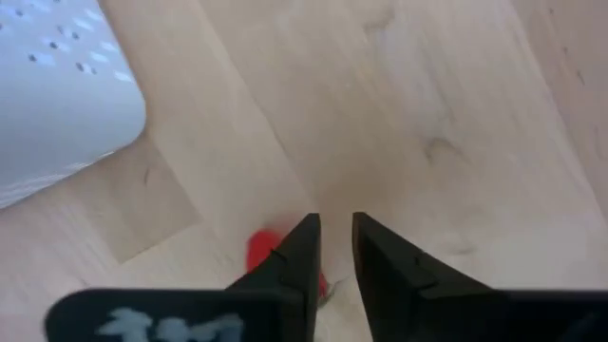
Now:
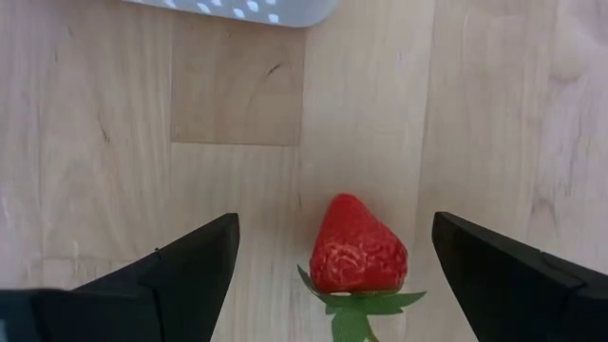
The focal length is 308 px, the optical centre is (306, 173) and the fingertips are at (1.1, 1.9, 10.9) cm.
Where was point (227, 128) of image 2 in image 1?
[147, 234]
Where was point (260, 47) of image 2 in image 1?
[127, 168]
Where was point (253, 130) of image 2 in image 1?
[165, 225]
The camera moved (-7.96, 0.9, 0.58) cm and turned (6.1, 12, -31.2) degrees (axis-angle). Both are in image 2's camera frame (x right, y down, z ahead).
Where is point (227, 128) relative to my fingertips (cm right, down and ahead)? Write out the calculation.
Same point in image 1: (147, 234)
Lens distortion: small
Corrected for the turn = (147, 234) rotated by (-6.1, -12, 31.2) degrees = (34, 152)
Parallax in x = 34 - 227 = -193 px
Pixels from centre = 34 - 306 = -272 px
Depth = (focal length · move right - pixels from centre · move ahead) / parallax = (308 · (-7.96) - (-272) · 0.58) / (-193) = (-2451.68 - (-157.76)) / (-193) = -2293.92 / (-193) = 11.9 cm
Right of the camera = (x - centre x) · depth / focal length = (227 - 306) · 11.9 / 308 = -3.1 cm
Down from the camera = (y - centre y) · depth / focal length = (128 - 173) · 11.9 / 308 = -1.7 cm
Offset = (right, down, depth) - fingertips = (-3.1, -1.7, 11.9) - (1.1, 1.9, 10.9) = (-4.2, -3.6, 1.0) cm
Between the fingers? no
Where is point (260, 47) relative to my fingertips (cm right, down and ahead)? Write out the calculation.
Same point in image 1: (127, 168)
Lens distortion: small
Corrected for the turn = (127, 168) rotated by (-6.1, -12, 31.2) degrees = (59, 77)
Parallax in x = 59 - 260 = -201 px
Pixels from centre = 59 - 306 = -247 px
Depth = (focal length · move right - pixels from centre · move ahead) / parallax = (308 · (-7.96) - (-247) · 0.58) / (-201) = (-2451.68 - (-143.26)) / (-201) = -2308.42 / (-201) = 11.5 cm
Right of the camera = (x - centre x) · depth / focal length = (260 - 306) · 11.5 / 308 = -1.7 cm
Down from the camera = (y - centre y) · depth / focal length = (47 - 173) · 11.5 / 308 = -4.7 cm
Offset = (right, down, depth) - fingertips = (-1.7, -4.7, 11.5) - (1.1, 1.9, 10.9) = (-2.8, -6.6, 0.6) cm
Between the fingers? no
